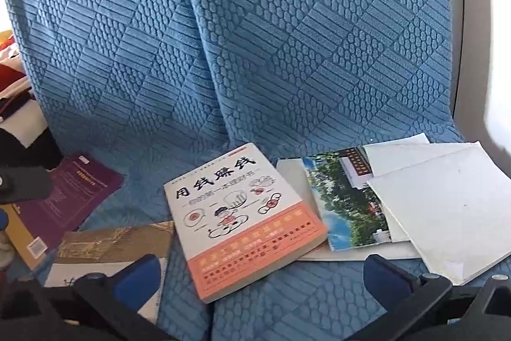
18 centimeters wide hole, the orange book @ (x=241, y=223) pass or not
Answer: Yep
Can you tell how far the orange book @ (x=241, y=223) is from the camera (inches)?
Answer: 13.7 inches
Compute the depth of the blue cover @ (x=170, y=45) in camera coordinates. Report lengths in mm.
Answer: 397 millimeters
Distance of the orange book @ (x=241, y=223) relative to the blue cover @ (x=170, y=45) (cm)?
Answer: 26.4 centimeters
